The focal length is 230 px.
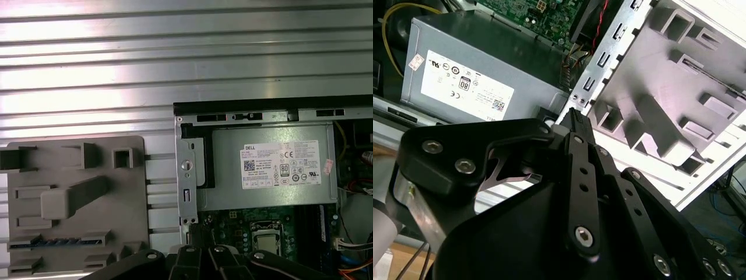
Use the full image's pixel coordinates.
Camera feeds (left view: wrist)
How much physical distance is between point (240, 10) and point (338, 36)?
17.2 centimetres

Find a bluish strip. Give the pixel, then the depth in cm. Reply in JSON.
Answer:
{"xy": [59, 240], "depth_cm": 35.5}

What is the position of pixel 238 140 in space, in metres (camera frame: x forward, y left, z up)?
(0.220, -0.050, 0.003)

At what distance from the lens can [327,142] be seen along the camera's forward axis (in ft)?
0.728

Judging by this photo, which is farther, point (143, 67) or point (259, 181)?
point (143, 67)

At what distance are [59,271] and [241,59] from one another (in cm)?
45.1

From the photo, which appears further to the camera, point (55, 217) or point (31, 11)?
point (31, 11)

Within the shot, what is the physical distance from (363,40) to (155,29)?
1.160ft

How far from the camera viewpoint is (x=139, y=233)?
366 mm

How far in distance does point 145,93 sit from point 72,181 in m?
0.184

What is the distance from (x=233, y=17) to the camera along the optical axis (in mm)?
385

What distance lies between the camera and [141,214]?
1.207 feet

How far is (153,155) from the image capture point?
376 millimetres

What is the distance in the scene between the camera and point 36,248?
342 mm

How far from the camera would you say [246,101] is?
0.690 feet

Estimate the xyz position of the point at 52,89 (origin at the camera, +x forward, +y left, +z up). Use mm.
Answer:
(377, 219, 88)

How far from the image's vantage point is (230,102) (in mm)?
210

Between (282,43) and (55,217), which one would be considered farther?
(282,43)
